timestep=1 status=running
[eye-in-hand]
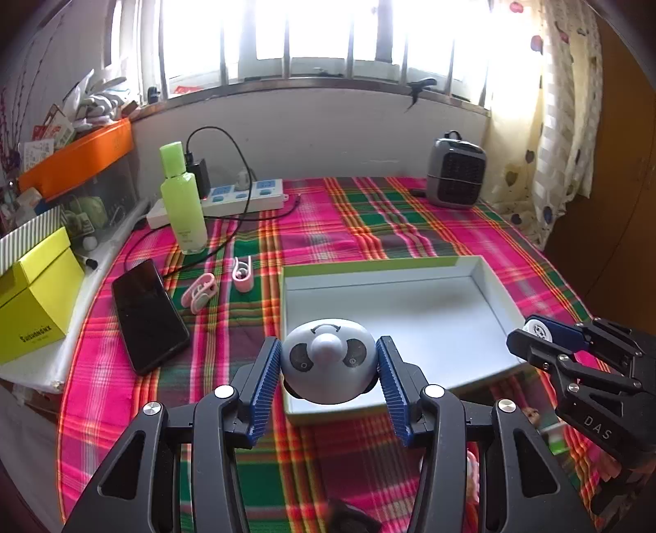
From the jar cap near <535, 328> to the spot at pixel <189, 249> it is 39 cm.
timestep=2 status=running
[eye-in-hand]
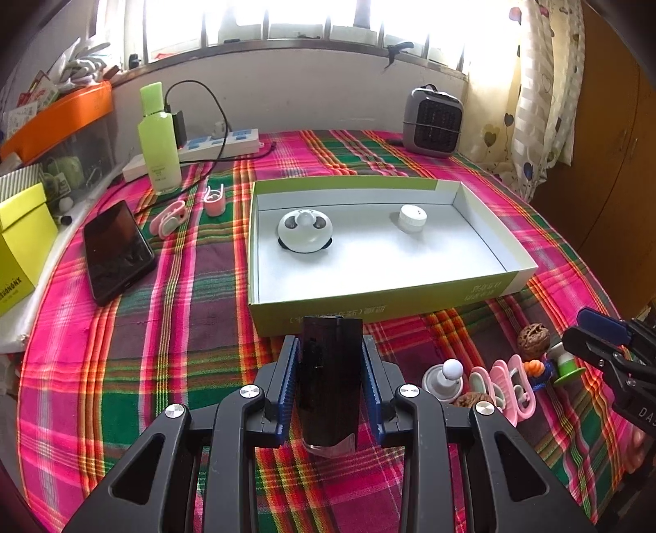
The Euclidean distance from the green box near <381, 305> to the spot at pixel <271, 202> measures 16 cm.
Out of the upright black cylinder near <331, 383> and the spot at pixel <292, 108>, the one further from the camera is the spot at pixel <292, 108>.
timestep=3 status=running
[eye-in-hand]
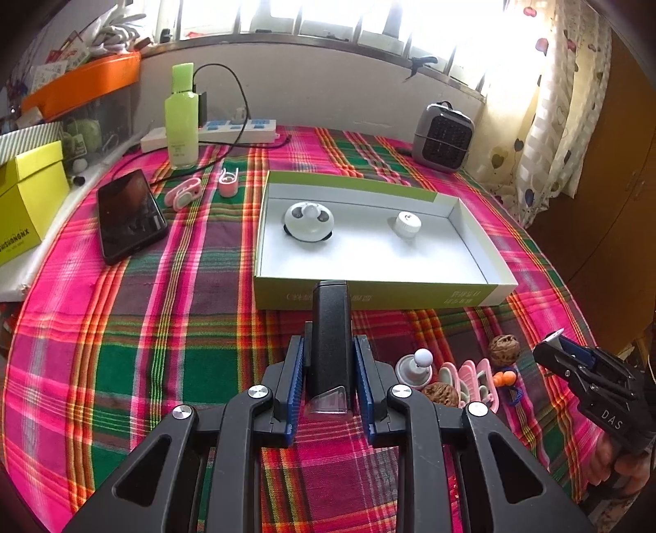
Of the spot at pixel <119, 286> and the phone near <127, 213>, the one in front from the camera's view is the spot at pixel <119, 286>.
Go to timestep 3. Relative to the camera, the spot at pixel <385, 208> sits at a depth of 29 cm.
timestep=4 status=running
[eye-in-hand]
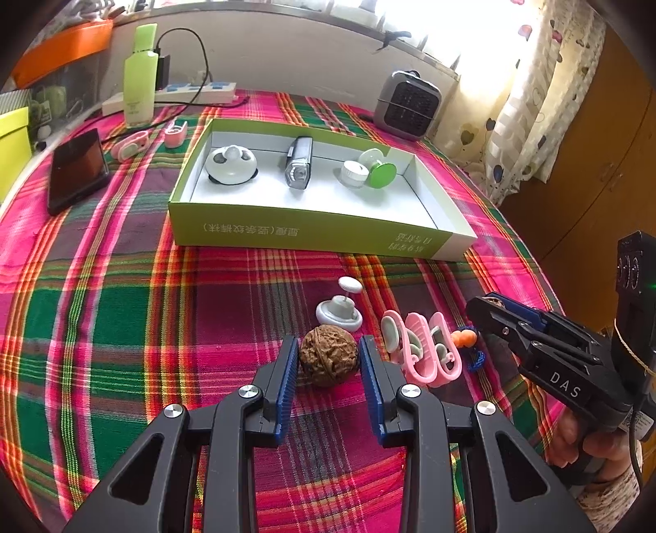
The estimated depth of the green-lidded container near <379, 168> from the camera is 23 cm.
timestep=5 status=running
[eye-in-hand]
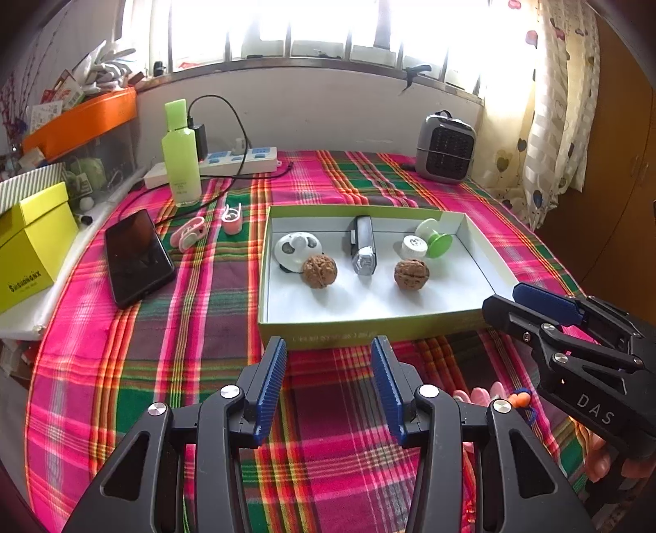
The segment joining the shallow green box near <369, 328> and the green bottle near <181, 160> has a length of 31 cm.
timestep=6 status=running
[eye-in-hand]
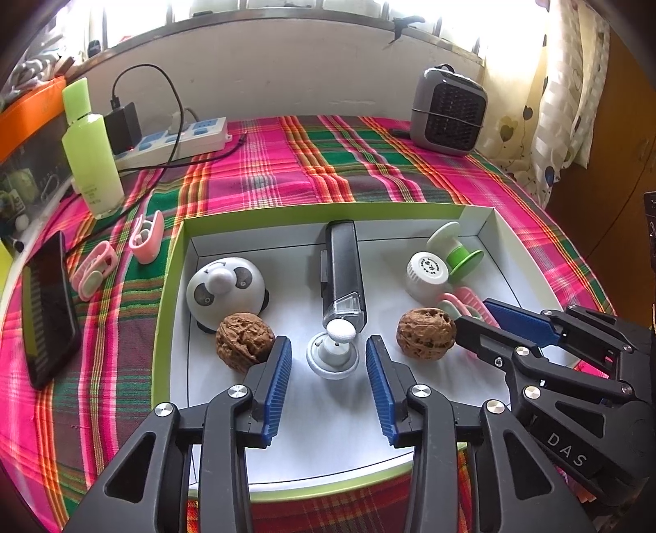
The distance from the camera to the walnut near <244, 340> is 11 cm.
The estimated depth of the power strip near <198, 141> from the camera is 25 cm.
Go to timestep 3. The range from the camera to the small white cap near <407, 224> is 25 cm.
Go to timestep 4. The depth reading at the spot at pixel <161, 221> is 15 cm.
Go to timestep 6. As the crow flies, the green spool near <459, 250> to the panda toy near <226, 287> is 14 cm.
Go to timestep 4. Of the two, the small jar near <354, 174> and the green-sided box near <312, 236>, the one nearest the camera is the green-sided box.
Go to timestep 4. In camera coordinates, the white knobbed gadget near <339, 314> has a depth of 13 cm.
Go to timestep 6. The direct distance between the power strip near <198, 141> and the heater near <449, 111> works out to 34 cm.
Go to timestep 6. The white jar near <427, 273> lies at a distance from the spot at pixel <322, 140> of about 25 cm.
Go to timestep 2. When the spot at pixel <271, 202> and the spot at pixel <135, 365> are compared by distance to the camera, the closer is the spot at pixel <135, 365>.
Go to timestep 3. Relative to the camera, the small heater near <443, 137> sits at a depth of 39 cm.
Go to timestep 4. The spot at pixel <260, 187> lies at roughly 20 cm from the camera.
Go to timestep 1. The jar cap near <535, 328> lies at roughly 13 cm from the camera.
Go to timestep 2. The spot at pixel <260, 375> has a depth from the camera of 9 cm.
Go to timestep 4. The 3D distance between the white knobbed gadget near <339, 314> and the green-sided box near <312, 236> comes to 6 cm.
